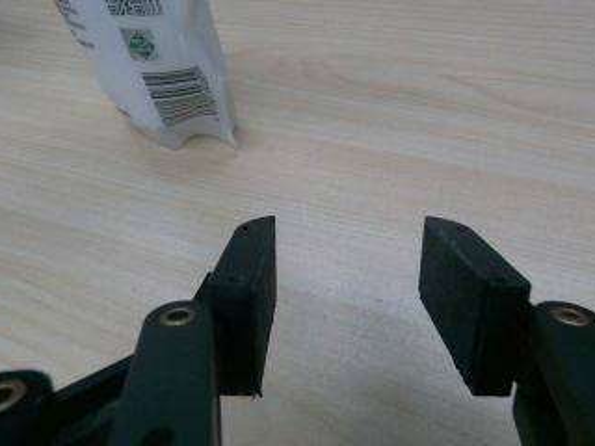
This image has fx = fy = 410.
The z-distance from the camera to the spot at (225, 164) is 8 in.
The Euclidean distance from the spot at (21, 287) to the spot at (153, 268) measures 2 in.
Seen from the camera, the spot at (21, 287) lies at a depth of 6 in.
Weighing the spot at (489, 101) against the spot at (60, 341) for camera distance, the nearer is the spot at (60, 341).
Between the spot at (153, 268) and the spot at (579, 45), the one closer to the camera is the spot at (153, 268).
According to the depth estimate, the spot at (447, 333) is 3 in from the camera.
